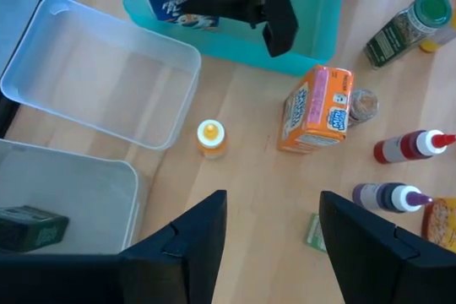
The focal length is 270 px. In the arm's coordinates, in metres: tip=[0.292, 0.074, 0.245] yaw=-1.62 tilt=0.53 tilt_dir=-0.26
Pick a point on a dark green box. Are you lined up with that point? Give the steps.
Dark green box: pixel (14, 229)
Where the gripper would land: (232, 202)
Gap right in the picture ≈ -0.209 m
Gap up in the picture ≈ -0.023 m
Picture right, in the arm's axes = (cos(yaw), sin(yaw)) = (cos(-1.62), sin(-1.62)) = (-0.049, -0.999)
Picture up, in the arm's axes = (-sin(yaw), cos(yaw)) = (0.999, -0.049)
Move = gap right × picture right + gap up × picture up = -0.209 × (-0.049, -0.999) + (-0.023) × (0.999, -0.049) = (-0.013, 0.210) m
Target = tip + move = (0.292, 0.074) + (-0.013, 0.210) = (0.279, 0.284) m
Distance to move = √((-0.013)² + 0.210²) = 0.210 m
Lined up (within 0.02 m)? 0.210 ≥ 0.02, so no
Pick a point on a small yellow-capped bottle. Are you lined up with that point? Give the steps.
Small yellow-capped bottle: pixel (209, 134)
Where the gripper would land: (232, 202)
Gap right in the picture ≈ -0.029 m
Gap up in the picture ≈ 0.066 m
Picture right, in the arm's axes = (cos(yaw), sin(yaw)) = (cos(-1.62), sin(-1.62)) = (-0.049, -0.999)
Picture up, in the arm's axes = (-sin(yaw), cos(yaw)) = (0.999, -0.049)
Move = gap right × picture right + gap up × picture up = -0.029 × (-0.049, -0.999) + 0.066 × (0.999, -0.049) = (0.067, 0.026) m
Target = tip + move = (0.292, 0.074) + (0.067, 0.026) = (0.359, 0.100) m
Distance to move = √(0.067² + 0.026²) = 0.072 m
Lined up (within 0.02 m)? 0.072 ≥ 0.02, so no
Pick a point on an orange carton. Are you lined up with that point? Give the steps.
Orange carton: pixel (317, 106)
Where the gripper would land: (232, 202)
Gap right in the picture ≈ 0.071 m
Gap up in the picture ≈ 0.089 m
Picture right, in the arm's axes = (cos(yaw), sin(yaw)) = (cos(-1.62), sin(-1.62)) = (-0.049, -0.999)
Picture up, in the arm's axes = (-sin(yaw), cos(yaw)) = (0.999, -0.049)
Move = gap right × picture right + gap up × picture up = 0.071 × (-0.049, -0.999) + 0.089 × (0.999, -0.049) = (0.085, -0.075) m
Target = tip + move = (0.292, 0.074) + (0.085, -0.075) = (0.377, -0.001) m
Distance to move = √(0.085² + (-0.075)²) = 0.113 m
Lined up (within 0.02 m)? 0.113 ≥ 0.02, so no
